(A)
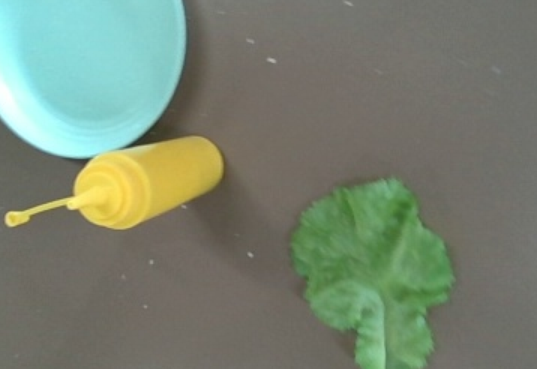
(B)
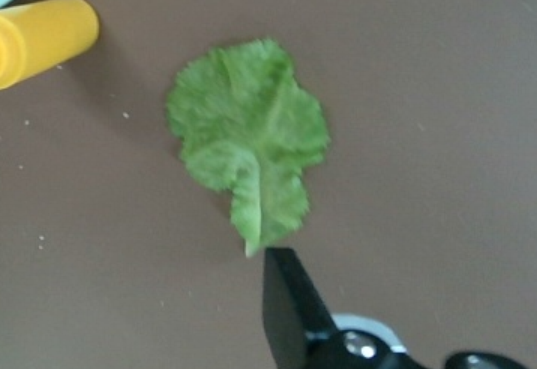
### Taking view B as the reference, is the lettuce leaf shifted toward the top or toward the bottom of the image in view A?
toward the bottom

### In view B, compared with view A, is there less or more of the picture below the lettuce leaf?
more

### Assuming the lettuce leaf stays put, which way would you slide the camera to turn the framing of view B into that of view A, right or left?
left

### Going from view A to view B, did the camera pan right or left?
right

